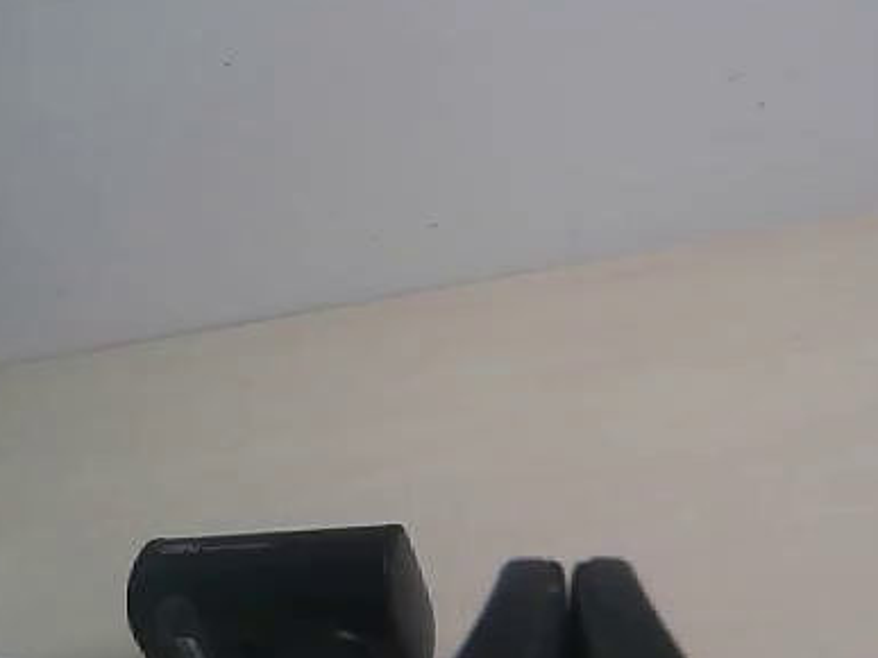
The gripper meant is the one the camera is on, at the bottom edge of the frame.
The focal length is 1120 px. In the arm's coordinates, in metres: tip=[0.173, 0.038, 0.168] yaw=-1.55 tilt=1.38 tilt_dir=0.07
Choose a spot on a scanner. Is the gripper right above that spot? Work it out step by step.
Scanner: pixel (282, 616)
Going straight down, the gripper lands: below the image
Error right in the image: about -0.127 m
Error up in the image: about 0.178 m
Image right, in the arm's axes = (cos(yaw), sin(yaw)) = (cos(-1.55), sin(-1.55)) = (0.021, -1.000)
Image up, in the arm's axes = (-sin(yaw), cos(yaw)) = (1.000, 0.021)
Move = error right * image right + error up * image up = -0.127 * (0.021, -1.000) + 0.178 * (1.000, 0.021) = (0.175, 0.131) m
New position = tip + move = (0.173, 0.038) + (0.175, 0.131) = (0.348, 0.169) m
Length of the move = sqrt(0.175^2 + 0.131^2) = 0.219 m
Lined up (within 0.02 m)? 0.219 >= 0.02, so no
